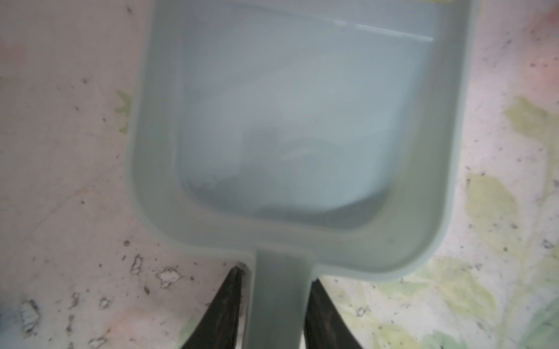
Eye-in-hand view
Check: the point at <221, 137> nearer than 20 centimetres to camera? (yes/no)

Yes

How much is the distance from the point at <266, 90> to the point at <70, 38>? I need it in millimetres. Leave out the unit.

89

